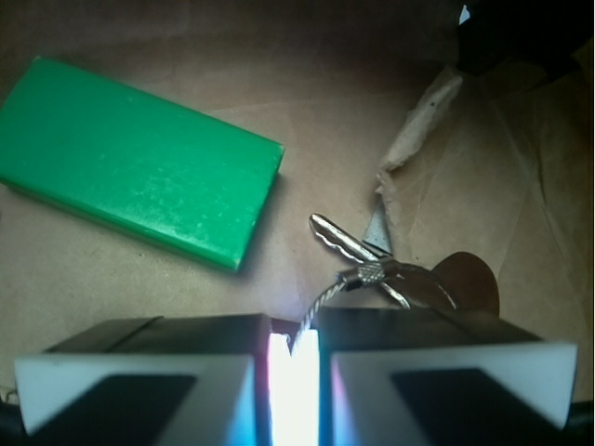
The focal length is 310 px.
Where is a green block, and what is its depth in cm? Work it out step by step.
Location: (136, 158)
Endpoints: (107, 225), (155, 96)
Size in the image = √((155 - 107)² + (225 - 96)²) = 138 px
Real size ≈ 2.9 cm
Distance from the camera = focal length · real size / size in the image = 310 · 2.9 / 138 = 6.5 cm
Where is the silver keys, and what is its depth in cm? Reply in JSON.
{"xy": [391, 273], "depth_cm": 7.7}
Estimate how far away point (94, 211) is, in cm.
5.8
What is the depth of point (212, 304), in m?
0.069
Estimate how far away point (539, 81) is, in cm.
8.0
